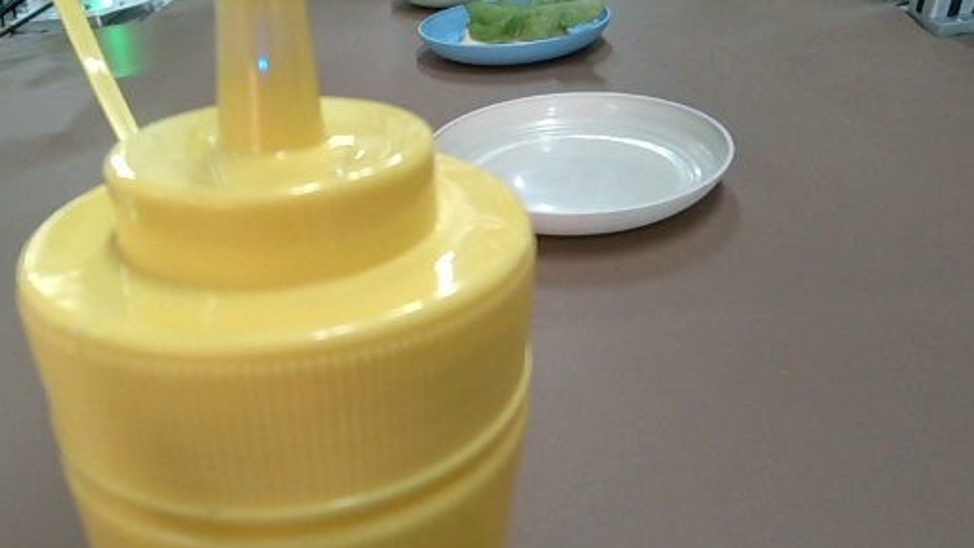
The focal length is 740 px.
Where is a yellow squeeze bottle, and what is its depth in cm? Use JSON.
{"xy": [274, 319], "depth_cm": 6.8}
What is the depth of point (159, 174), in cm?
7.4
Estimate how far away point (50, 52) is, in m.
0.986
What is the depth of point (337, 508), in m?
0.075
